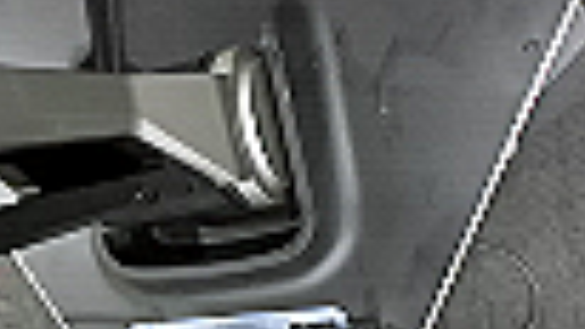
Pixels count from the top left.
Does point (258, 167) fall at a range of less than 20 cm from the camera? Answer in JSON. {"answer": false}
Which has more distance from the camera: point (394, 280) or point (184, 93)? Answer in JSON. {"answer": "point (394, 280)"}
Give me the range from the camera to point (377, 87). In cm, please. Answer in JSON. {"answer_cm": 40.1}
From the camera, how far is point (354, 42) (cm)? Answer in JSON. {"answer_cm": 40.7}
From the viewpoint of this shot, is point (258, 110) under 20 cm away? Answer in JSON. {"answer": false}
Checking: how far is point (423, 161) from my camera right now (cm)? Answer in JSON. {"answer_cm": 39.0}
